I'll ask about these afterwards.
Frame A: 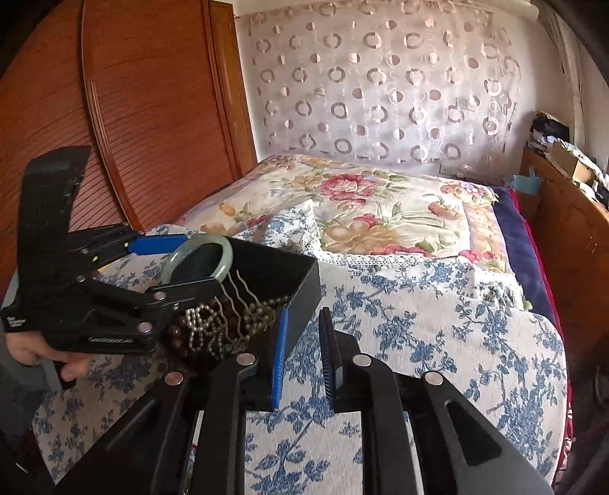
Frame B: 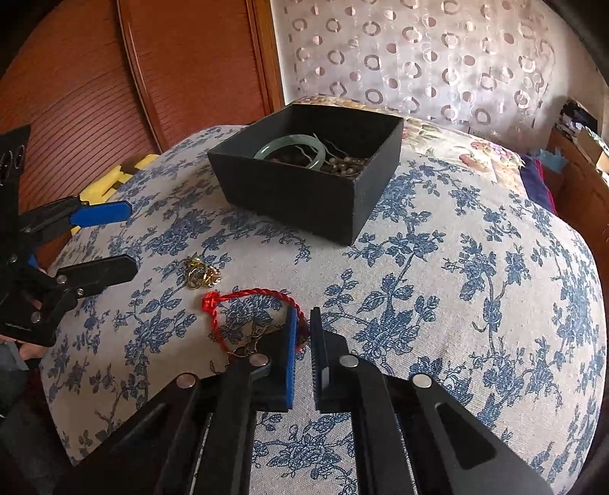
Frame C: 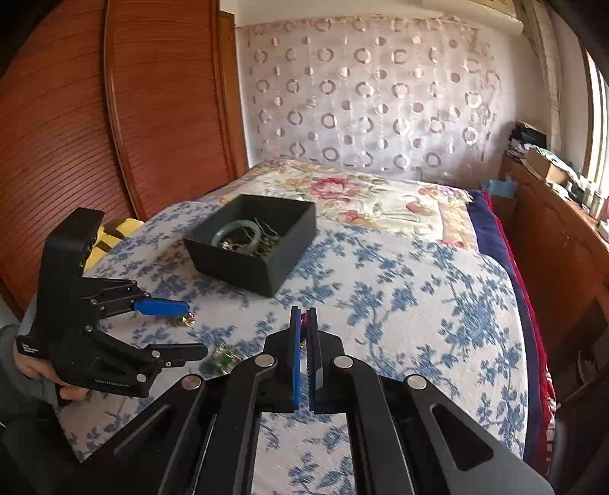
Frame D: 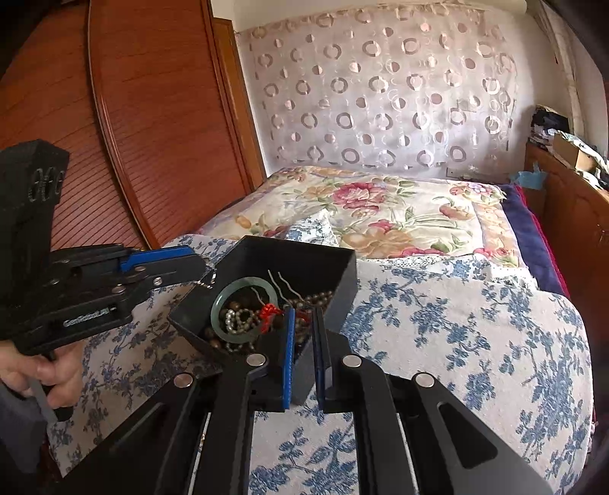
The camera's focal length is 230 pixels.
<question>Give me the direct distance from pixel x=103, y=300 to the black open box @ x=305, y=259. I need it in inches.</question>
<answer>7.0 in</answer>
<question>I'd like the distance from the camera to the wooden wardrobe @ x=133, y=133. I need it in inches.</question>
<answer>25.6 in</answer>
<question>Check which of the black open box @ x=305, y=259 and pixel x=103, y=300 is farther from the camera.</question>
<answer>the black open box @ x=305, y=259</answer>
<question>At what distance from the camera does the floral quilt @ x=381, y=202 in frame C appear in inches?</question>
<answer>41.5 in</answer>
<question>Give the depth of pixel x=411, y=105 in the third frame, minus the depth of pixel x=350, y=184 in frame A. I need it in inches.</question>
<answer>15.8 in</answer>
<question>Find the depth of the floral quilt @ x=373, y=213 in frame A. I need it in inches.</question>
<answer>33.8 in</answer>
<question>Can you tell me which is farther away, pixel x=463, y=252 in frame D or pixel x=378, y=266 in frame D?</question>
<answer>pixel x=463, y=252 in frame D</answer>
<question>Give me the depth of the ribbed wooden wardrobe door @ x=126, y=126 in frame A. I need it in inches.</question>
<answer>24.0 in</answer>
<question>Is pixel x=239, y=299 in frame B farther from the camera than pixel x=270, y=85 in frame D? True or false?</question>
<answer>false</answer>
